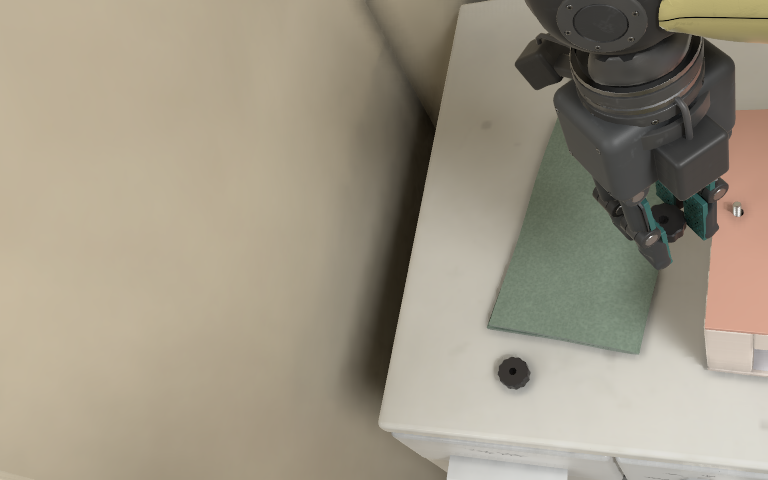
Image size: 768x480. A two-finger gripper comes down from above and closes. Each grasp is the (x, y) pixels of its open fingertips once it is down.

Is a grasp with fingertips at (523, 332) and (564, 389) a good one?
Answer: No

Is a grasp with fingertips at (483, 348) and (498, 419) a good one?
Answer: No

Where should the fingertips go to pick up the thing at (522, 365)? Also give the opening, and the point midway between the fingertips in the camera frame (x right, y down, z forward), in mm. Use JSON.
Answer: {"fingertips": [[494, 391], [537, 359]], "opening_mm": 49, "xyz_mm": [122, 125, 674]}

